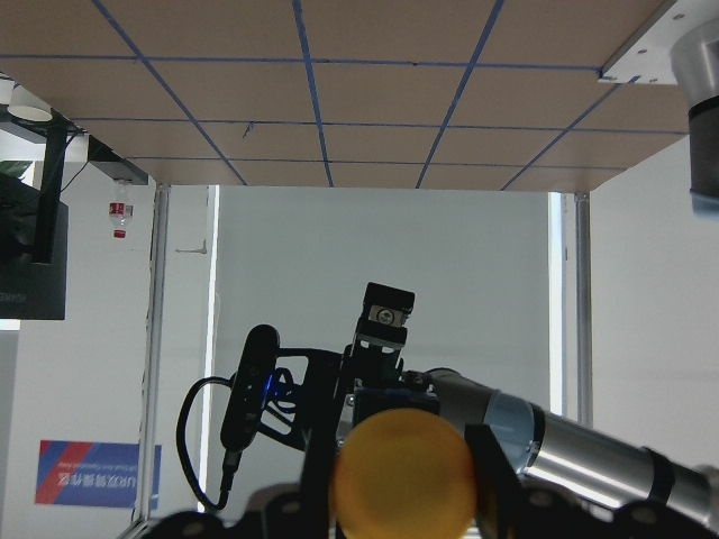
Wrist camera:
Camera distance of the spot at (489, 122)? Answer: 98.2 centimetres.
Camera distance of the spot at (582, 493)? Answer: 56.0 centimetres.
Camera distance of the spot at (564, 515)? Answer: 10.7 centimetres.
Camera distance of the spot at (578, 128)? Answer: 100.9 centimetres.
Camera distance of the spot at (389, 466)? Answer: 13.9 centimetres.
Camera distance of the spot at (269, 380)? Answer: 36.4 centimetres.
